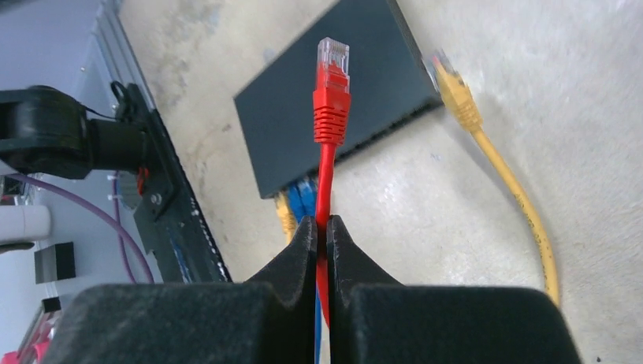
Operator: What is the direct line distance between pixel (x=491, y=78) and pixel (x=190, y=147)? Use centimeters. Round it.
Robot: Roughly 33 centimeters.
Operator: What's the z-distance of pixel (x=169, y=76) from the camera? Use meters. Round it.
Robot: The camera is 0.44 meters from pixel (x=169, y=76).
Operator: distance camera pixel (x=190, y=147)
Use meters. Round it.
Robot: Approximately 0.40 meters.
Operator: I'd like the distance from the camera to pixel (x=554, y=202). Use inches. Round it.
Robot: 7 inches or so.
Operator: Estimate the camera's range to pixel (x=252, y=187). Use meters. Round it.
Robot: 0.33 meters from the camera.
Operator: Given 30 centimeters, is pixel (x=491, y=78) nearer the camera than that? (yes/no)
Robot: Yes
